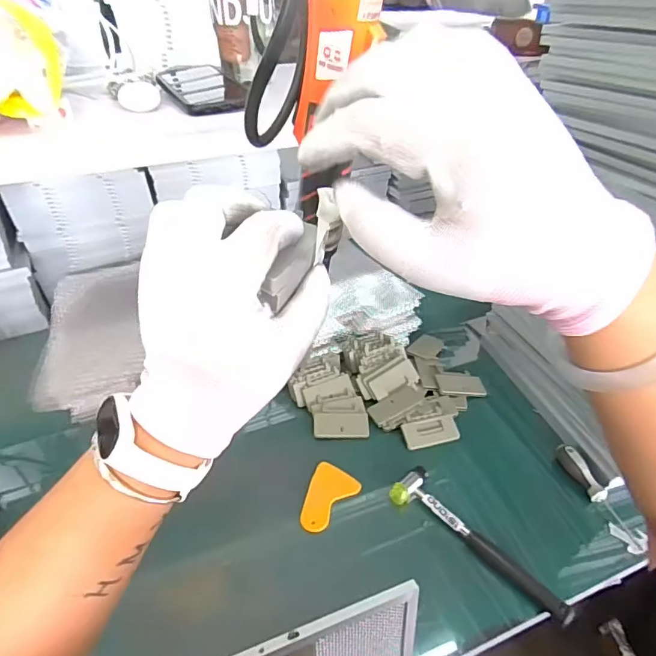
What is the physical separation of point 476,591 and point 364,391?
326mm

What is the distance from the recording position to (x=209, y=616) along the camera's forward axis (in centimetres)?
66.0

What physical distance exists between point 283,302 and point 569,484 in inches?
25.19

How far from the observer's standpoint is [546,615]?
54.1cm

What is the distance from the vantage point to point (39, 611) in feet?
0.835

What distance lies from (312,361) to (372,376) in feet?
0.350

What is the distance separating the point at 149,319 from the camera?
27.1cm

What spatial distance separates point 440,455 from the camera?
1.050m

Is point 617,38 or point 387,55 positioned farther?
point 617,38

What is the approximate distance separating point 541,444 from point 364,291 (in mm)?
416

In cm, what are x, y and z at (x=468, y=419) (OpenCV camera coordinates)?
(28.4, 18.5, 96.4)

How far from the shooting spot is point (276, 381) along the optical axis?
270mm

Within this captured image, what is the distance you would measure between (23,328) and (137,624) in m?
0.627

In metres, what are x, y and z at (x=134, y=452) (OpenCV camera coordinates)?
(-0.103, 0.066, 0.254)

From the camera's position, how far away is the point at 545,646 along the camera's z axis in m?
1.179

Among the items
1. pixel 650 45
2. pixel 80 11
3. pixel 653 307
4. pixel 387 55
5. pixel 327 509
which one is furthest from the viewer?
pixel 80 11

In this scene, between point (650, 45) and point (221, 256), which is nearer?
point (221, 256)

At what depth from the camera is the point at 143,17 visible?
0.821 meters

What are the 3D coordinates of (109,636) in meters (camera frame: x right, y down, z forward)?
(-0.285, 0.402, 0.623)

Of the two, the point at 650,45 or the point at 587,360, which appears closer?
the point at 587,360

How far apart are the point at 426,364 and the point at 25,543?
68.4 cm

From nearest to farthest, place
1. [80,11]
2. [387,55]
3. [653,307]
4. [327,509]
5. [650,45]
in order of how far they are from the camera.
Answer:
[387,55] < [653,307] < [650,45] < [327,509] < [80,11]

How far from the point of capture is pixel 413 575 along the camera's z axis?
0.630 metres
